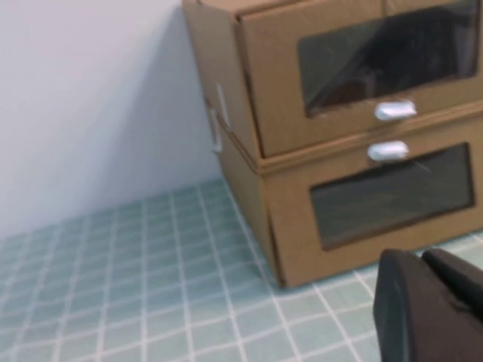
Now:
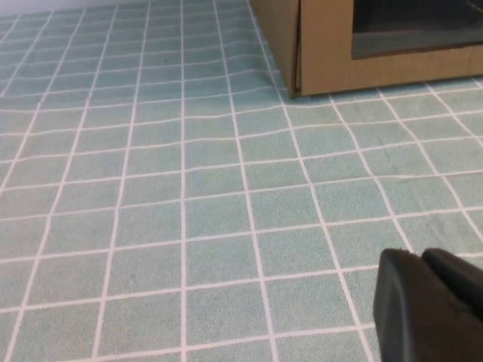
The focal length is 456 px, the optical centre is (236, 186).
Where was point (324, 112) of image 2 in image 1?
[311, 301]
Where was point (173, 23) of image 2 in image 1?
[167, 220]
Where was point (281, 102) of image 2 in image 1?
[271, 295]
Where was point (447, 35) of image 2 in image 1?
[399, 218]
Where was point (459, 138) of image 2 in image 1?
hidden
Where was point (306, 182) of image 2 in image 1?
out of view
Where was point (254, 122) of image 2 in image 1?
[252, 321]
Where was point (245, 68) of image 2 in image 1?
[236, 261]
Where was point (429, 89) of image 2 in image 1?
hidden
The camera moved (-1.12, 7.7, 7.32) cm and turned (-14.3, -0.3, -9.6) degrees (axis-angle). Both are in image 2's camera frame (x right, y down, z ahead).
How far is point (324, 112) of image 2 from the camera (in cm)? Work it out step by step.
Match in image 1: (311, 301)
Lens distortion: small
With the camera's turn undone = (311, 301) rotated by (14.3, 0.3, 9.6) degrees = (301, 196)
Shift in y = 196 - 112 = 84 px
Pixels from centre = 196 - 186 = 10 px
Depth = (focal length * move down - pixels from centre * move ahead) / shift = (456 * 7.7 - 10 * 7.32) / 84 = (3511.2 - 73.2) / 84 = 3438 / 84 = 40.9 cm
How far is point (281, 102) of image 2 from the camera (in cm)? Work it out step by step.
Match in image 1: (271, 295)
Lens distortion: small
With the camera's turn undone = (271, 295) rotated by (14.3, 0.3, 9.6) degrees = (264, 184)
Shift in y = 184 - 102 = 82 px
Pixels from centre = 184 - 186 = -2 px
Depth = (focal length * move down - pixels from centre * move ahead) / shift = (456 * 7.7 - (-2) * 7.32) / 82 = (3511.2 - (-14.64)) / 82 = 3525.84 / 82 = 43.0 cm
